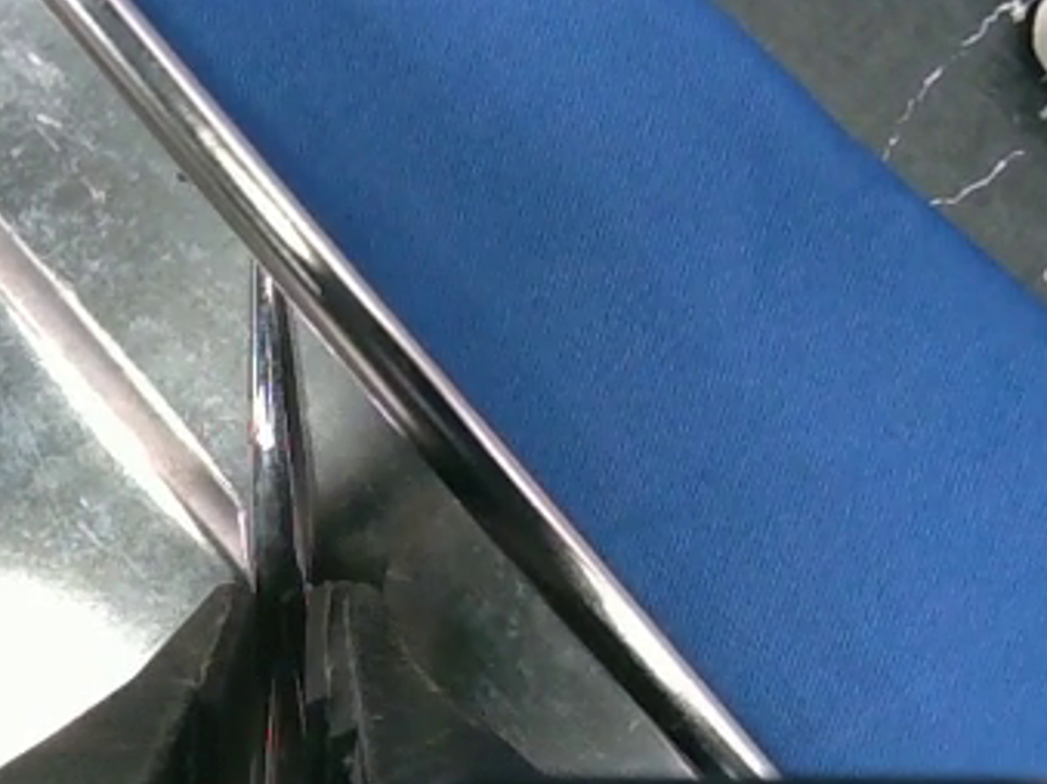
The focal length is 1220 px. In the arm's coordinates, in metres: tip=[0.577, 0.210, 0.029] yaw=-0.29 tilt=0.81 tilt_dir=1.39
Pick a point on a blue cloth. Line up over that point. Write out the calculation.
Blue cloth: pixel (884, 501)
Going straight down, the gripper lands at: (282, 604)
Error right in the image ≈ 0.072 m
Error up in the image ≈ 0.013 m
Image right, in the arm's axes = (cos(yaw), sin(yaw)) = (cos(-0.29), sin(-0.29)) = (0.958, -0.286)
Image up, in the arm's axes = (-sin(yaw), cos(yaw)) = (0.286, 0.958)
Move = error right × image right + error up × image up = 0.072 × (0.958, -0.286) + 0.013 × (0.286, 0.958) = (0.073, -0.008) m
New position = tip + move = (0.577, 0.210) + (0.073, -0.008) = (0.650, 0.202) m
Length of the move = √(0.073² + (-0.008)²) = 0.073 m
Lined up already (within 0.02 m)? 0.073 ≥ 0.02, so no
